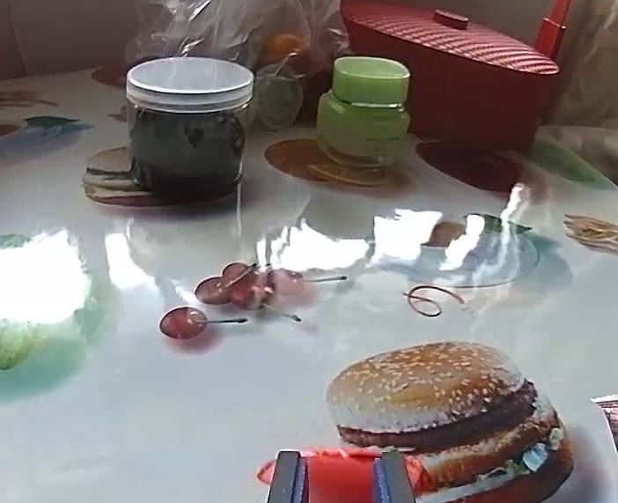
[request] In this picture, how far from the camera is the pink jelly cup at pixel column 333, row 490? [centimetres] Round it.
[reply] I'd say 12 cm.
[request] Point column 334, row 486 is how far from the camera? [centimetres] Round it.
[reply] Close to 12 cm.
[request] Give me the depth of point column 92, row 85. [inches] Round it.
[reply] Its depth is about 17 in.
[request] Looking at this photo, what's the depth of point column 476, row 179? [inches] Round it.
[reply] 15 in, roughly.
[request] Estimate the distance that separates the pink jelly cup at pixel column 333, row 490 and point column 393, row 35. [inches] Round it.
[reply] roughly 14 in
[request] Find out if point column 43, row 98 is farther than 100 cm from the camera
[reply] No
